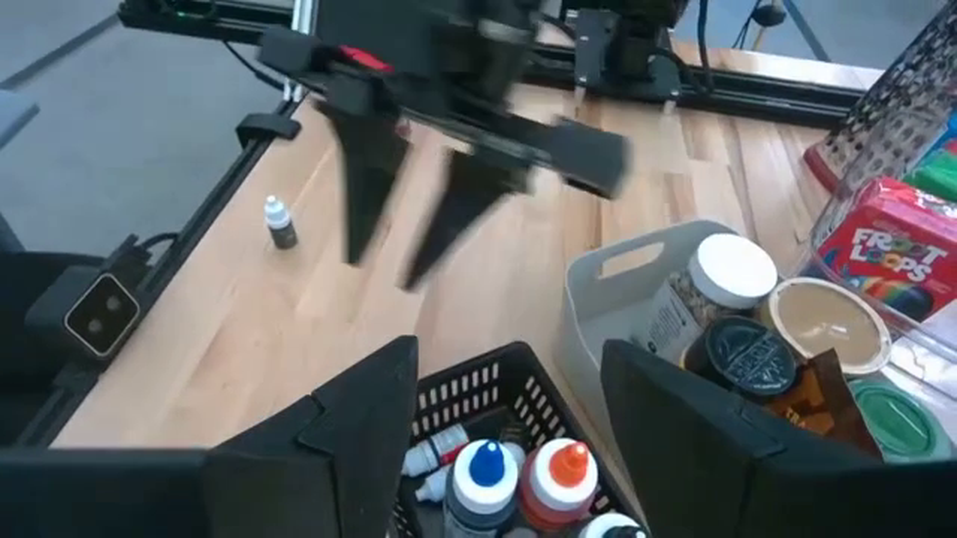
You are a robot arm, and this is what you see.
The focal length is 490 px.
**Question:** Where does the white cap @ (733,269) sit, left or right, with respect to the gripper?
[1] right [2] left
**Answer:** 1

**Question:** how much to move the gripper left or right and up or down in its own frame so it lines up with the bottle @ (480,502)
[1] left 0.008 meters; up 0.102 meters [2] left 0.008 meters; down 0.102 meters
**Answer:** 2

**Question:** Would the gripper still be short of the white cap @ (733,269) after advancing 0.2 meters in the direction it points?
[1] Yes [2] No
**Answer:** 2

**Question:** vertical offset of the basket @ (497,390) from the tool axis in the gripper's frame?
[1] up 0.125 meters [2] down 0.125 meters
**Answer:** 2

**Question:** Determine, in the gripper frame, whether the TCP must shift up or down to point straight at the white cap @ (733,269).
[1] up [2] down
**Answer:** 2

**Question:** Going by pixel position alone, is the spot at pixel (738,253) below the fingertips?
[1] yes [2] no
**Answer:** 2

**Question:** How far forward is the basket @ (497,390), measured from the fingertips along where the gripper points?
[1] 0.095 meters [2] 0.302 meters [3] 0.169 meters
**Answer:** 3

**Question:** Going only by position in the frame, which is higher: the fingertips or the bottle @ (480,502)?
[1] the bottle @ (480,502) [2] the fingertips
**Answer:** 2

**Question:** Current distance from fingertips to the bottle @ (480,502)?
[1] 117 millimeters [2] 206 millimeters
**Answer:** 1

